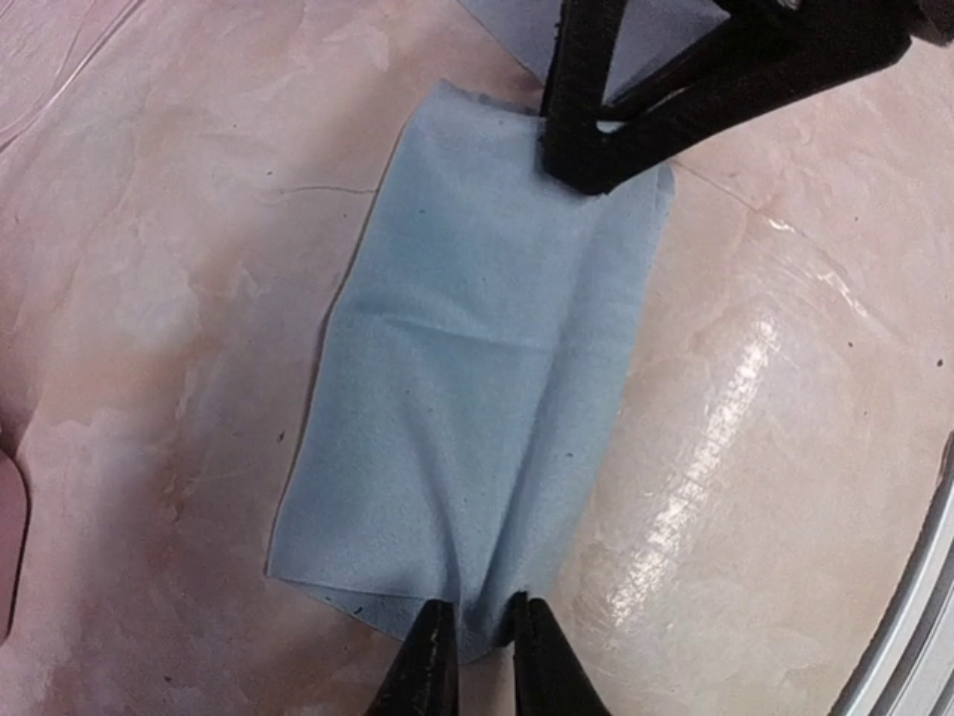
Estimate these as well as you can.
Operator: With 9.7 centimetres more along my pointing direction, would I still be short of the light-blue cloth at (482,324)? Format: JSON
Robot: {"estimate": false}
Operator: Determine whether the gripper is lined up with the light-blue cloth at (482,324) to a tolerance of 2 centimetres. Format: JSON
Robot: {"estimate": false}
